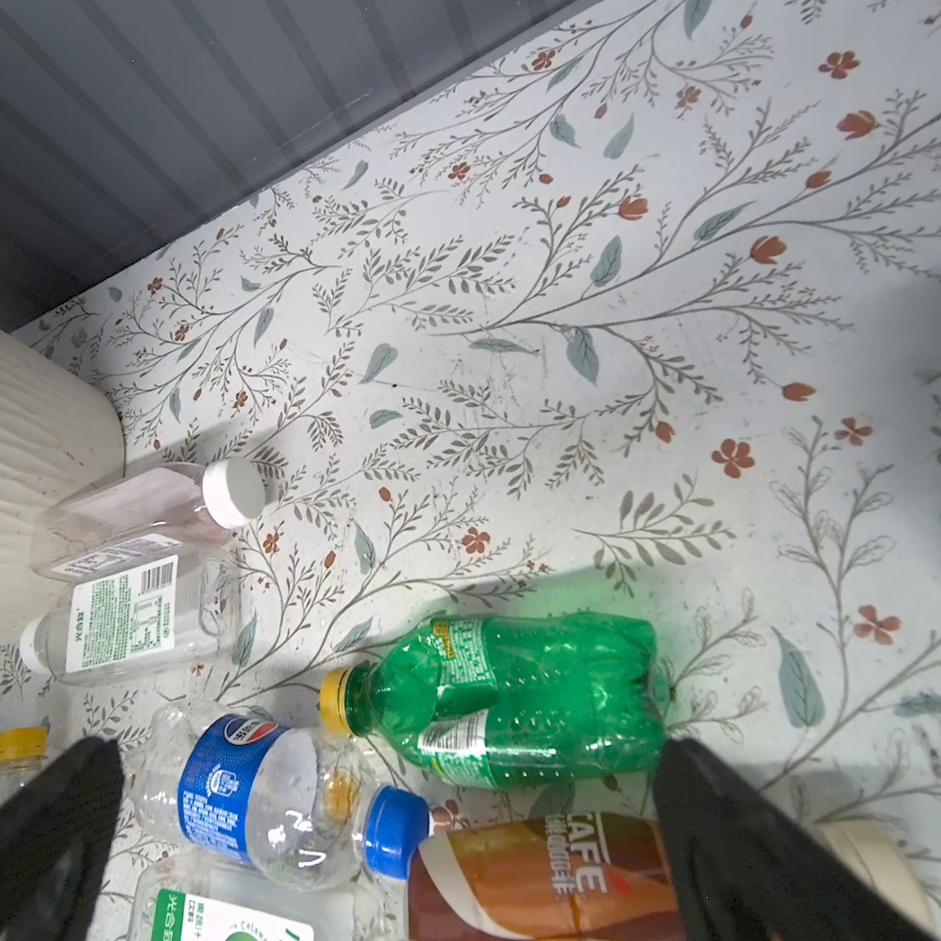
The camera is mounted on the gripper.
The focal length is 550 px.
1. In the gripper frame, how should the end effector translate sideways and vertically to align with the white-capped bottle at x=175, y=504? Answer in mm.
Left 136 mm; down 87 mm
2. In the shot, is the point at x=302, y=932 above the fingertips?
No
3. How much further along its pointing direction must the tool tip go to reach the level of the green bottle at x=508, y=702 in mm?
98 mm
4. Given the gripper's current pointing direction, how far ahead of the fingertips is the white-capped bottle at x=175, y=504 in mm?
225 mm
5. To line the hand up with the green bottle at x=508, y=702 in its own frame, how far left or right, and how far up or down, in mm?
Right 45 mm; down 97 mm
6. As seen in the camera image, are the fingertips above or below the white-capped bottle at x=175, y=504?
Below
